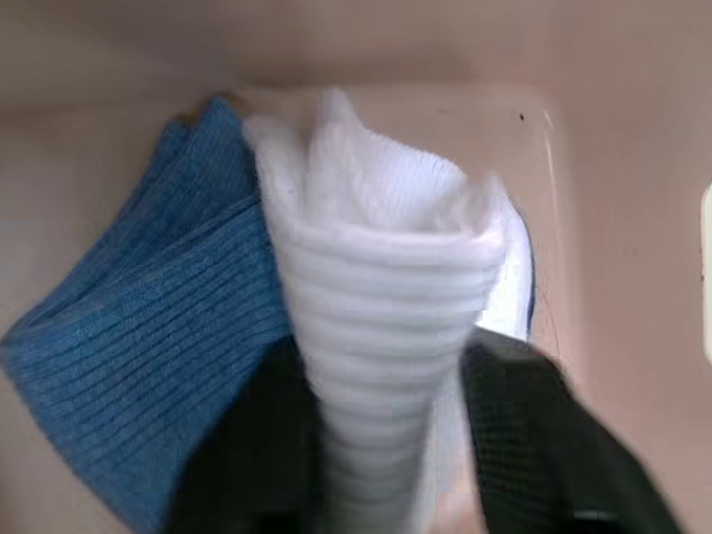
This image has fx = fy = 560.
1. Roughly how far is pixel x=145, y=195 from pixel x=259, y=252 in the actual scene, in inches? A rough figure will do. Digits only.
1
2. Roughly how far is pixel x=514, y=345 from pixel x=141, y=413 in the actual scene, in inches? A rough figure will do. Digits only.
2
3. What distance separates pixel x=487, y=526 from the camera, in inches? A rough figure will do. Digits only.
3
